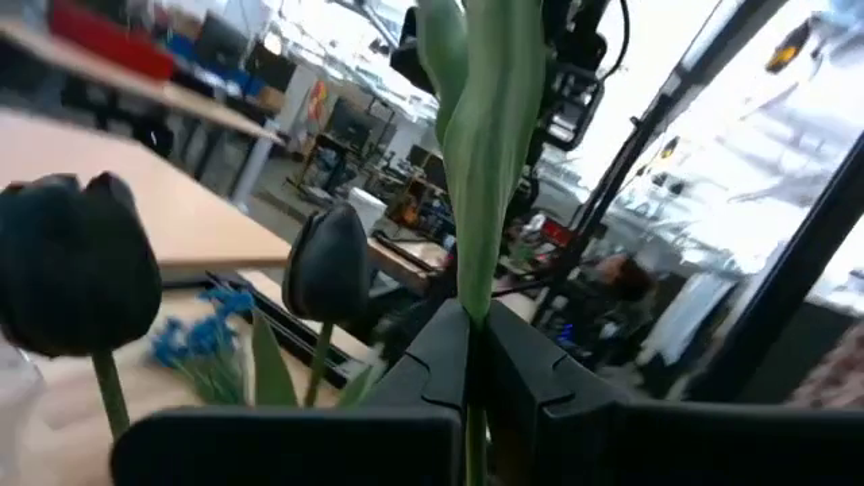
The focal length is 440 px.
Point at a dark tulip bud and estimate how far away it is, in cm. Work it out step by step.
Location: (78, 269)
Endpoints: (80, 355), (81, 191)
Apparent size = sqrt((81 - 80)^2 + (355 - 191)^2) = 164 px
Physical size ≈ 4.1 cm
Depth = focal length * physical size / apparent size = 440 * 4.1 / 164 = 11.0 cm
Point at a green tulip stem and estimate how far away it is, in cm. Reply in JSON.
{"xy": [103, 359], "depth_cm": 11.8}
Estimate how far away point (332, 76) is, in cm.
538.7
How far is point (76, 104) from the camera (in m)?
3.04
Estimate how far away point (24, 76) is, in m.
2.50
